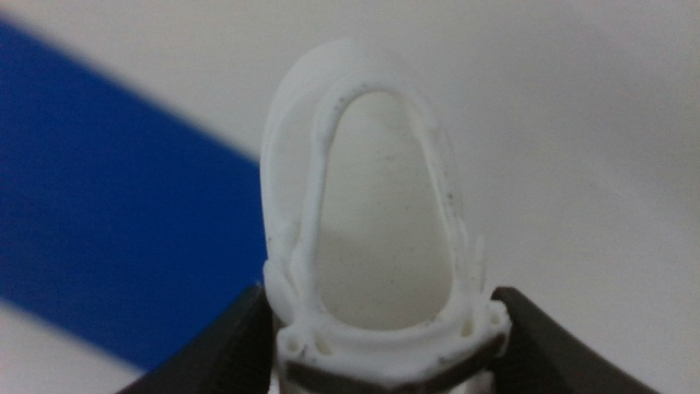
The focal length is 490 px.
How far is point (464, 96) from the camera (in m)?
0.220
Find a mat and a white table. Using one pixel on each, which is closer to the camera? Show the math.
Mat: at (109, 219), depth ≈ 19.9 cm
White table: at (592, 130), depth ≈ 23.0 cm
Compare the depths: 19.9 < 23.0
Closer: mat
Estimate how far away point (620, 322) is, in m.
0.237
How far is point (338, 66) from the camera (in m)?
0.206
